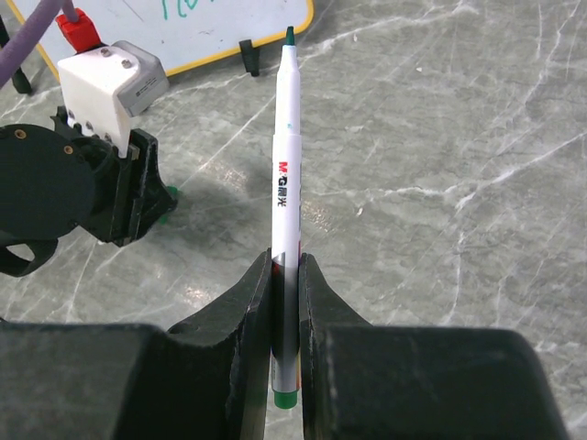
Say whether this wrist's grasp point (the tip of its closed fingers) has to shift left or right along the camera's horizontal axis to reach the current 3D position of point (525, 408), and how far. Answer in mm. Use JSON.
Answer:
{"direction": "right", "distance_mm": 24}

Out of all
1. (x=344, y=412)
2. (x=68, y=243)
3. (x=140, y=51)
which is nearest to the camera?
(x=344, y=412)

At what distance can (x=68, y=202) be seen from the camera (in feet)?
0.60

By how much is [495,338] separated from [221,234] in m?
0.35

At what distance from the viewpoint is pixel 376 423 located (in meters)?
0.03

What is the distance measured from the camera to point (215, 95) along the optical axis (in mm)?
406

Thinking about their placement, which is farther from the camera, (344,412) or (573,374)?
(573,374)

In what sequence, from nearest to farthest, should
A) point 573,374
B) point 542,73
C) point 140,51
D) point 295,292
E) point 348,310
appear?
1. point 348,310
2. point 295,292
3. point 140,51
4. point 573,374
5. point 542,73

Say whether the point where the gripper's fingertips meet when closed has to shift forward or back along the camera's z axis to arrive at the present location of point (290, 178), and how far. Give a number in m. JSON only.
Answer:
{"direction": "back", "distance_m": 0.026}

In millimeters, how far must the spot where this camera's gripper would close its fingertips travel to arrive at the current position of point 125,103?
172

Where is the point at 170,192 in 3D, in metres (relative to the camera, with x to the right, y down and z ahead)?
(-0.130, -0.025, 0.358)

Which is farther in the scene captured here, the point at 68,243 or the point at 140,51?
the point at 68,243

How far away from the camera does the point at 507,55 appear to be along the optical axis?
0.33m

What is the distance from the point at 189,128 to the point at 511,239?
342 millimetres

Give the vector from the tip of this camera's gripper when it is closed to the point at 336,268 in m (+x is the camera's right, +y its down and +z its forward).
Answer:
(0.038, 0.028, 0.185)

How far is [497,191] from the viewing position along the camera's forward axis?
31.2 cm

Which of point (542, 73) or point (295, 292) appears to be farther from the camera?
point (542, 73)

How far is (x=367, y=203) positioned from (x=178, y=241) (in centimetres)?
20.0

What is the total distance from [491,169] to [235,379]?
31.9 centimetres

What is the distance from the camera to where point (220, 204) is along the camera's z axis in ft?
1.24

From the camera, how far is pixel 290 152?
12.2cm

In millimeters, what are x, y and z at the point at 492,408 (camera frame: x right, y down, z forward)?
(16, 16, 30)

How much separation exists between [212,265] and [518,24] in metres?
0.38

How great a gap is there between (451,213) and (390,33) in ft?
0.64

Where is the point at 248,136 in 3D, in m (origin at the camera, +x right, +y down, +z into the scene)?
(-0.056, -0.088, 0.385)

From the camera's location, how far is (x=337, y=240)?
339 mm

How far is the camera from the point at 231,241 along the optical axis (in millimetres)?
366
